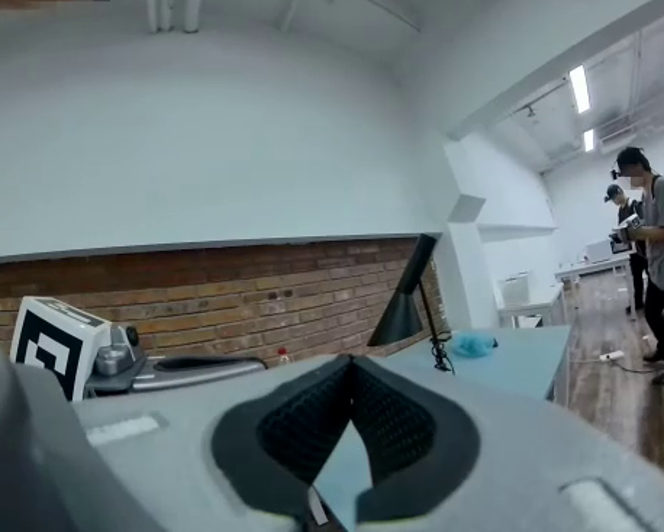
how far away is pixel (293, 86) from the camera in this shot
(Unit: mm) 1034 millimetres
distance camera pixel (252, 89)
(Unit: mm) 918 millimetres
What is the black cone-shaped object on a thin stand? It is a black desk lamp.
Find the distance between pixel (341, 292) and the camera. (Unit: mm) 1108 millimetres
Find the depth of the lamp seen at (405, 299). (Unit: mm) 504 millimetres
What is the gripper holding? Nothing
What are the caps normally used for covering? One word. Heads
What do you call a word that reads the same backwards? A palindrome
